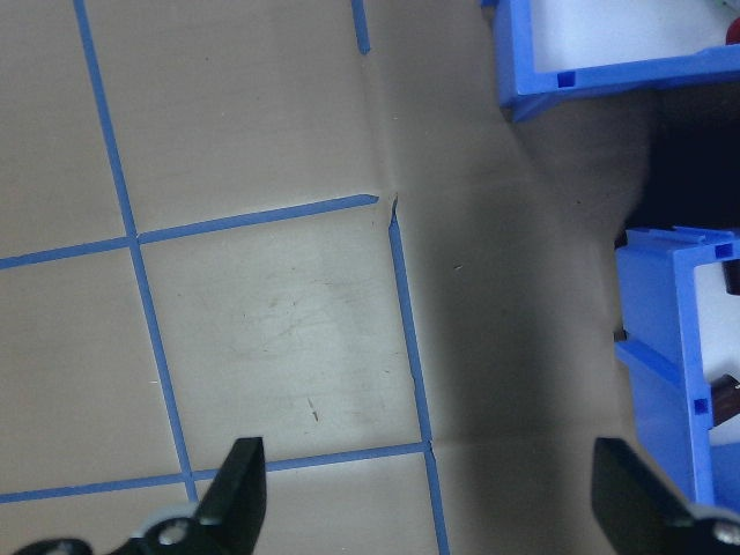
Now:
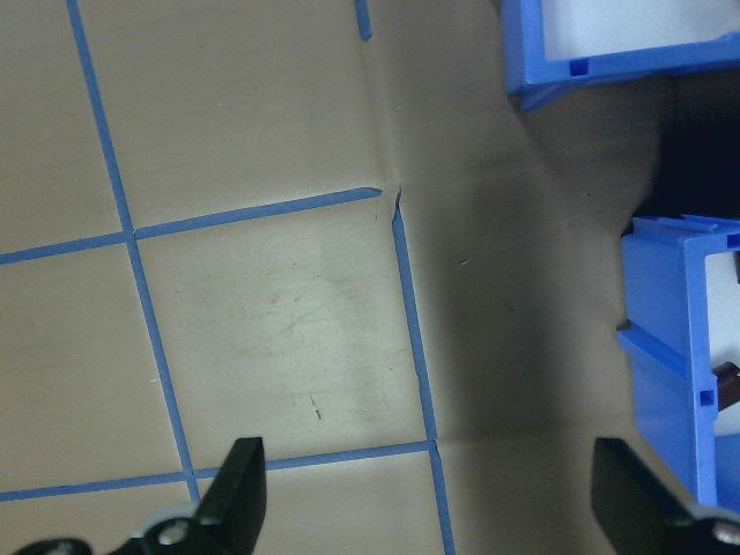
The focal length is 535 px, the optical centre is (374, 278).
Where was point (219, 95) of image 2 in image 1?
[222, 105]
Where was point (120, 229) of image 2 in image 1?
[124, 234]
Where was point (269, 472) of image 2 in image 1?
[268, 472]
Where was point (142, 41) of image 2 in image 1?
[149, 52]
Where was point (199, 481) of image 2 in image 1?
[198, 483]
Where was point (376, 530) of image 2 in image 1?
[372, 531]
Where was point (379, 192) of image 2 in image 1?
[377, 199]
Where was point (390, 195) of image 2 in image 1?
[387, 202]
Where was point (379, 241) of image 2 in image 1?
[376, 246]
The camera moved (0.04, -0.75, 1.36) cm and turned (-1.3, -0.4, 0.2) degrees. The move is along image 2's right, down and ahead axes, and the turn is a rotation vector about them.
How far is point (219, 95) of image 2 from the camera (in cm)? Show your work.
In image 1: (222, 105)
Lens distortion: small
With the camera's turn undone = (222, 105) rotated by (1.3, 0.4, -0.2) degrees = (224, 92)
Parallax in x = 224 − 219 = 5 px, too small to triangulate
Depth ≈ 45.8 cm
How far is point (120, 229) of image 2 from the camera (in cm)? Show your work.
In image 1: (124, 234)
Lens distortion: small
With the camera's turn undone = (124, 234) rotated by (1.3, 0.4, -0.2) degrees = (128, 223)
Parallax in x = 128 − 120 = 8 px, too small to triangulate
Depth ≈ 48.6 cm
